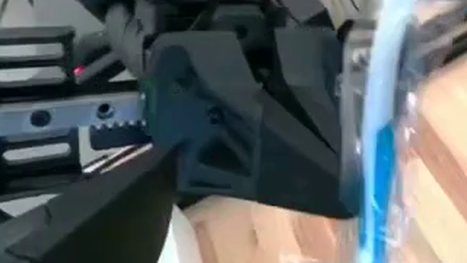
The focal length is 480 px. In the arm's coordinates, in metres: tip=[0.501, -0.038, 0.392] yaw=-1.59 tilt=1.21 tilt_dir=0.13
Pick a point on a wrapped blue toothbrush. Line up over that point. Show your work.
Wrapped blue toothbrush: at (394, 97)
Spot straight below the gripper: (340, 176)
Gap right in the picture: about 0.018 m
Gap up in the picture: about -0.001 m
Picture right, in the arm's axes = (cos(yaw), sin(yaw)) = (cos(-1.59), sin(-1.59)) = (-0.019, -1.000)
Picture up, in the arm's axes = (-sin(yaw), cos(yaw)) = (1.000, -0.019)
Move = gap right * picture right + gap up * picture up = 0.018 * (-0.019, -1.000) + (-0.001) * (1.000, -0.019) = (-0.001, -0.018) m
Goal = tip + move = (0.501, -0.038) + (-0.001, -0.018) = (0.500, -0.056) m
Length of the move = sqrt((-0.001)^2 + (-0.018)^2) = 0.018 m
Lined up to begin with (within 0.02 m)? 0.018 < 0.02, so yes
